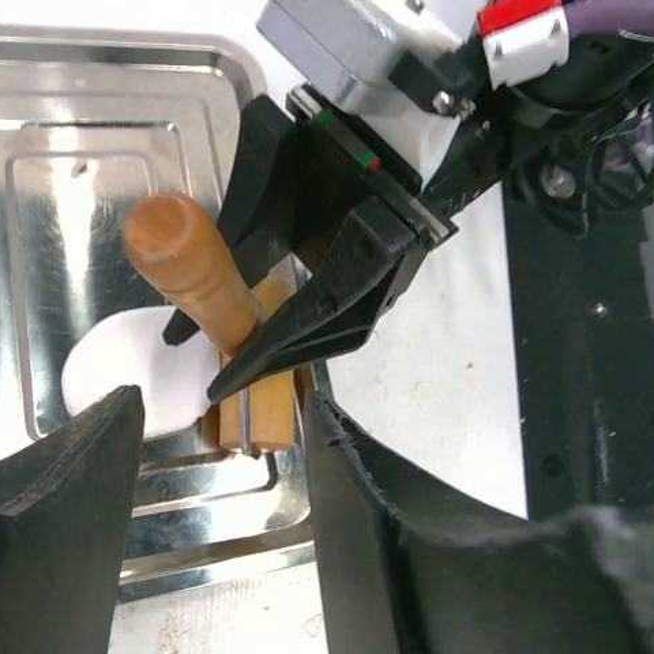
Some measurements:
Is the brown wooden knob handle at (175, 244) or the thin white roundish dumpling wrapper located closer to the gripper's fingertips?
brown wooden knob handle
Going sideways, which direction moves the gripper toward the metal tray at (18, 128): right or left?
left
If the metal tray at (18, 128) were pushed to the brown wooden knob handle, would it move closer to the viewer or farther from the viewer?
closer
